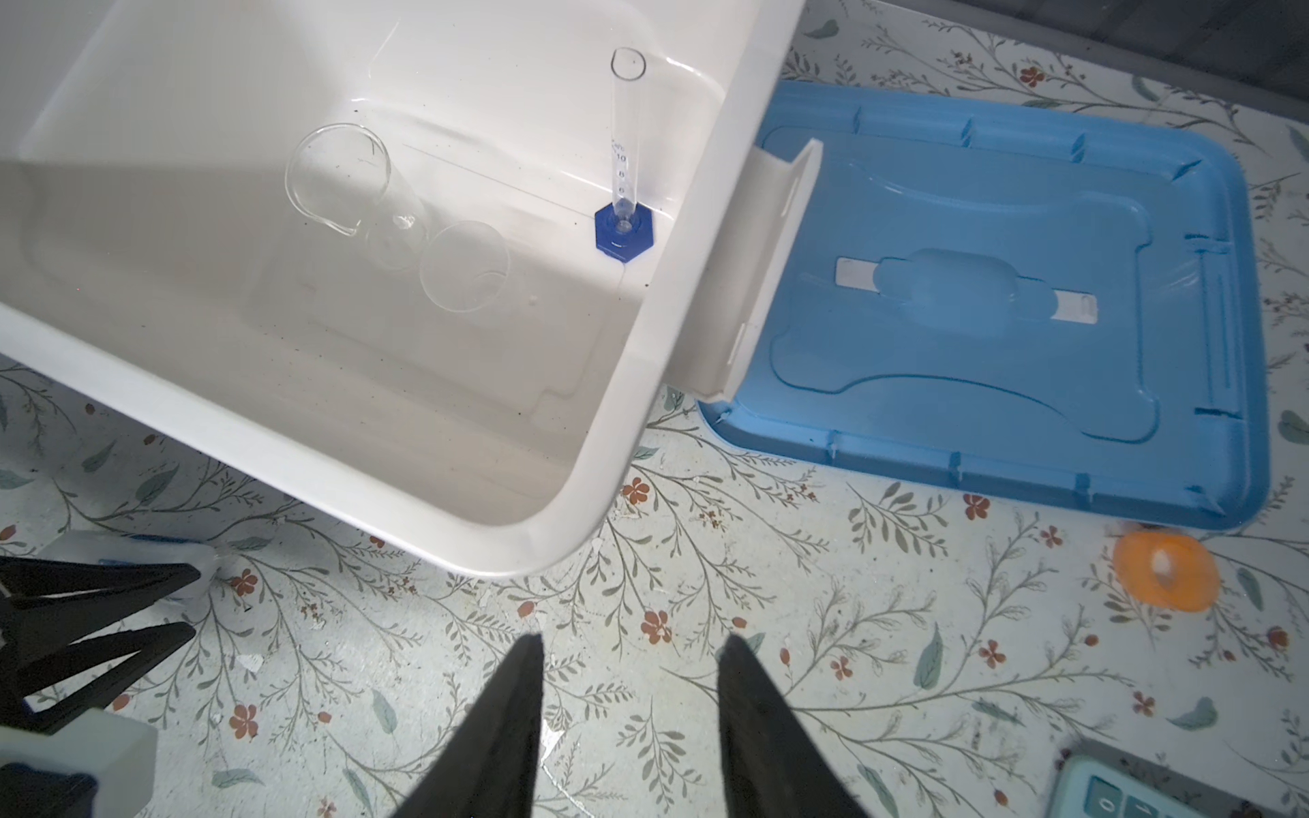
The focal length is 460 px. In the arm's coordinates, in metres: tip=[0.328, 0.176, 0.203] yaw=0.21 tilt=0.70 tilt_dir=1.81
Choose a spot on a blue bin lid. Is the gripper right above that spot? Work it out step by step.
Blue bin lid: pixel (993, 298)
Going straight down, the gripper lands at: (635, 564)
Gap right in the image ~ 0.236 m
Gap up in the image ~ 0.155 m
Image right, in the arm's axes = (cos(yaw), sin(yaw)) = (cos(0.21), sin(0.21)) = (0.978, 0.208)
Image up, in the arm's axes = (-sin(yaw), cos(yaw)) = (-0.208, 0.978)
Move = gap right * image right + gap up * image up = 0.236 * (0.978, 0.208) + 0.155 * (-0.208, 0.978) = (0.199, 0.201) m
Target = tip + move = (0.328, 0.176) + (0.199, 0.201) = (0.527, 0.377) m
Length of the move = sqrt(0.199**2 + 0.201**2) = 0.283 m
Lined up (within 0.02 m)? 0.283 >= 0.02, so no
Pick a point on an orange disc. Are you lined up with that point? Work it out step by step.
Orange disc: pixel (1164, 570)
Going straight down, the gripper lands at: (635, 564)
Gap right in the image ~ 0.299 m
Gap up in the image ~ -0.003 m
Image right, in the arm's axes = (cos(yaw), sin(yaw)) = (cos(0.21), sin(0.21)) = (0.978, 0.208)
Image up, in the arm's axes = (-sin(yaw), cos(yaw)) = (-0.208, 0.978)
Move = gap right * image right + gap up * image up = 0.299 * (0.978, 0.208) + (-0.003) * (-0.208, 0.978) = (0.293, 0.059) m
Target = tip + move = (0.328, 0.176) + (0.293, 0.059) = (0.621, 0.235) m
Length of the move = sqrt(0.293**2 + 0.059**2) = 0.299 m
Lined up (within 0.02 m)? 0.299 >= 0.02, so no
